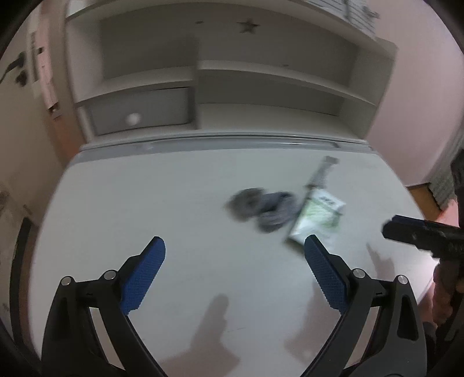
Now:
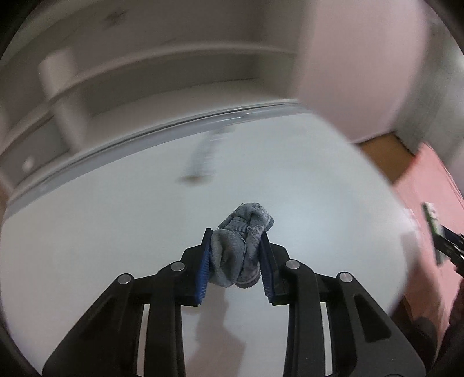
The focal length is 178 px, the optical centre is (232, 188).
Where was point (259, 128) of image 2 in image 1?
[349, 159]
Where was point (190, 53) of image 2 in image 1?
[316, 86]
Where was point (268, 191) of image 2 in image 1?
[359, 203]
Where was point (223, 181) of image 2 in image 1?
[334, 189]
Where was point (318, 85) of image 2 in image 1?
[377, 131]
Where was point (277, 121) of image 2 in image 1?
[358, 156]
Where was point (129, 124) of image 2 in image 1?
[249, 123]
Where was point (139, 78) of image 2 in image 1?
[253, 86]
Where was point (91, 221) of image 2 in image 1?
[229, 191]
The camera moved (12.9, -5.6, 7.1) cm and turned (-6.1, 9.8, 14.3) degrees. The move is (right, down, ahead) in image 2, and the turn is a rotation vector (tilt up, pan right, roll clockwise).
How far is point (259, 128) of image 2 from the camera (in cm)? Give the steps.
In image 1: (349, 159)
Lens distortion: too large to triangulate
Depth: about 29.3 cm
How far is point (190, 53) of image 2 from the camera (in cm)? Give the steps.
In image 1: (316, 86)
Lens distortion: too large to triangulate
Depth: about 21.6 cm
